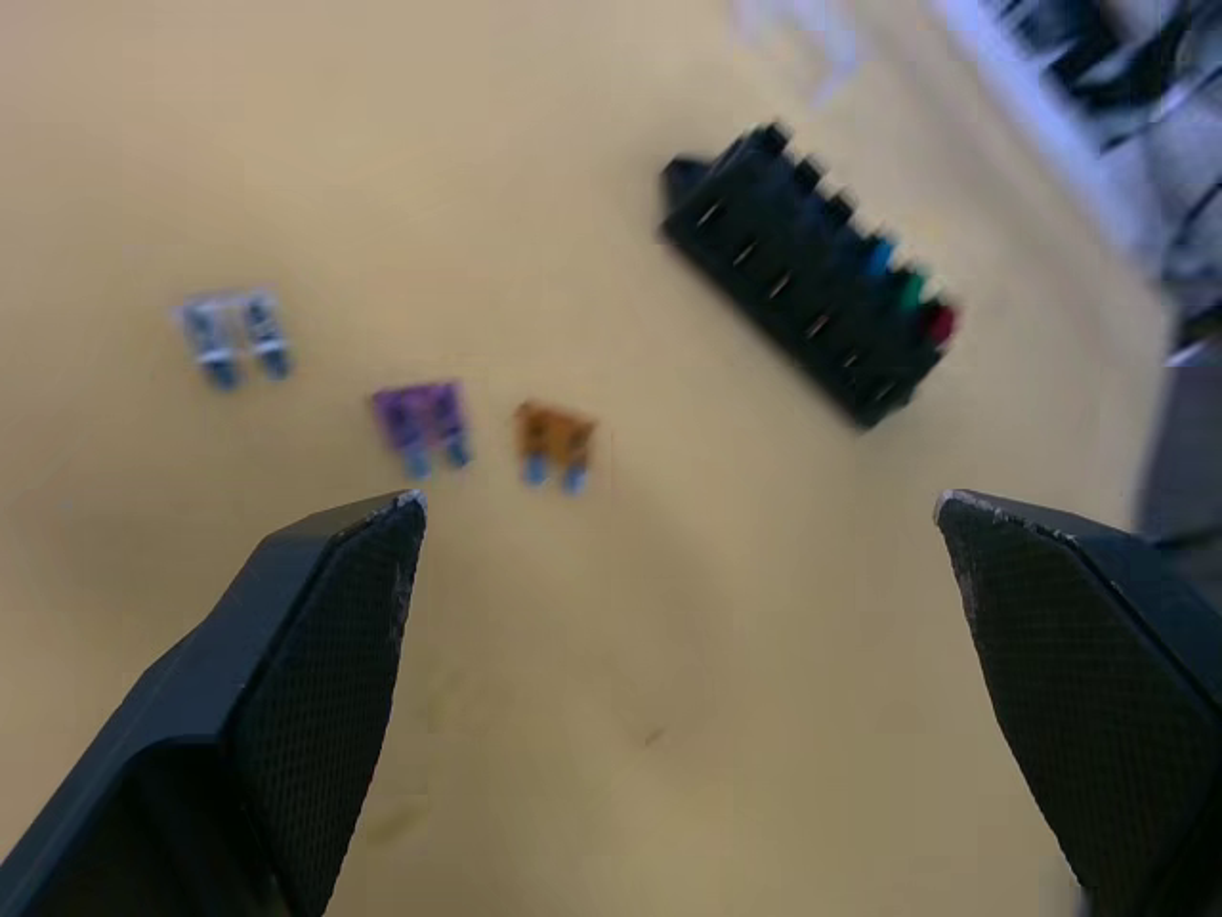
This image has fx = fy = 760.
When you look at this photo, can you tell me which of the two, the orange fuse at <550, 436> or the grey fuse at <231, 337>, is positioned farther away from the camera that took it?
The orange fuse
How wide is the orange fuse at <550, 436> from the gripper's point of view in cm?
1.8 cm
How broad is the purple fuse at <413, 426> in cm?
1.7 cm
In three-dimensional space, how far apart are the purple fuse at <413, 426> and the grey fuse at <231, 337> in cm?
4.0 cm
